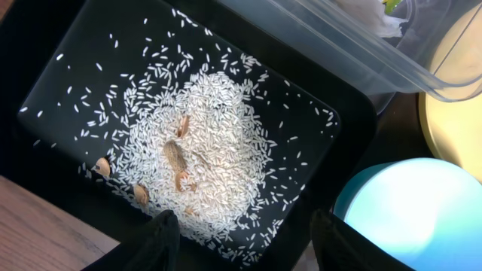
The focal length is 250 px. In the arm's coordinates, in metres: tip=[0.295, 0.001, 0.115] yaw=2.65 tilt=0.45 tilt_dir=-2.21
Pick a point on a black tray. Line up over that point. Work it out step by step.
Black tray: at (79, 196)
Going straight down, the gripper lands at: (231, 173)
Gap right in the picture ≈ -0.122 m
Gap up in the picture ≈ -0.016 m
Picture right, in the arm's axes = (cos(yaw), sin(yaw)) = (cos(2.65), sin(2.65)) = (-0.882, 0.472)
Picture up, in the arm's axes = (-sin(yaw), cos(yaw)) = (-0.472, -0.882)
Move = gap right · picture right + gap up · picture up = -0.122 · (-0.882, 0.472) + (-0.016) · (-0.472, -0.882) = (0.115, -0.043) m
New position = tip + move = (0.295, 0.001) + (0.115, -0.043) = (0.410, -0.042) m
Distance to move = √(0.115² + (-0.043)²) = 0.123 m
Lined up to begin with (within 0.02 m)? 0.123 ≥ 0.02, so no
